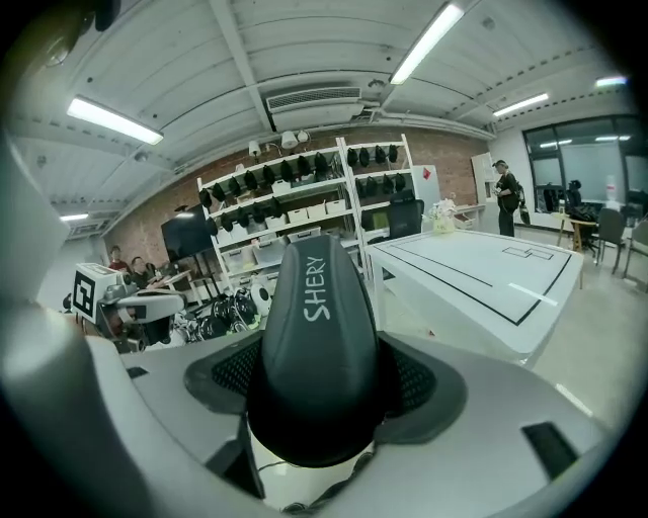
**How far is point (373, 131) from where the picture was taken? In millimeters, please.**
It's 2354 mm away.

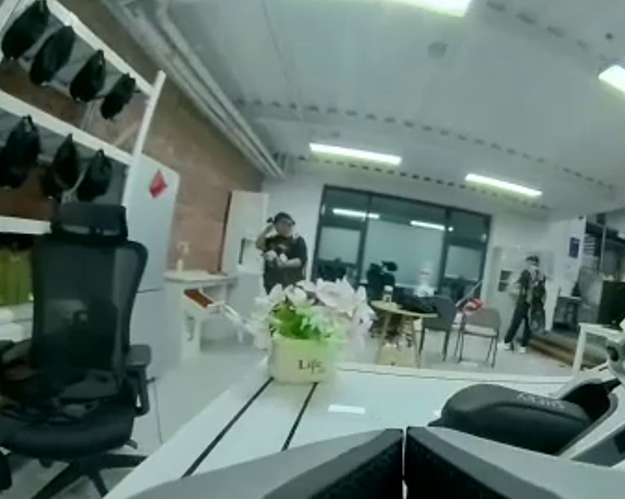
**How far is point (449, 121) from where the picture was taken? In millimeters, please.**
It's 3020 mm away.

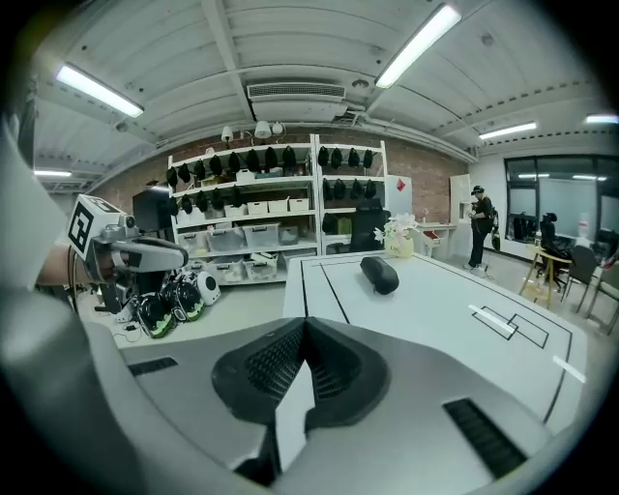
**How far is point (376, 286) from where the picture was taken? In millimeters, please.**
It's 334 mm away.

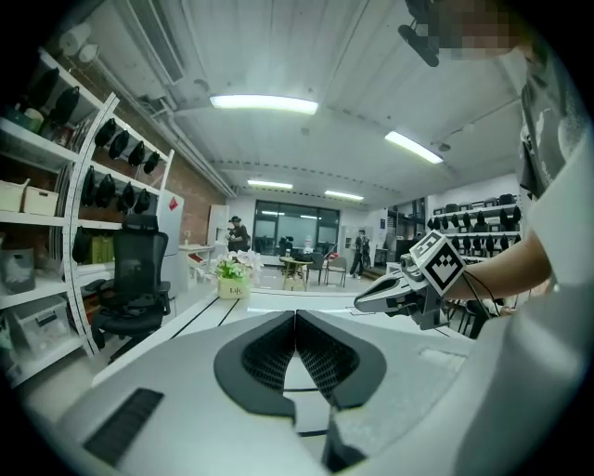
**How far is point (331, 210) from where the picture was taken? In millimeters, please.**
It's 4691 mm away.

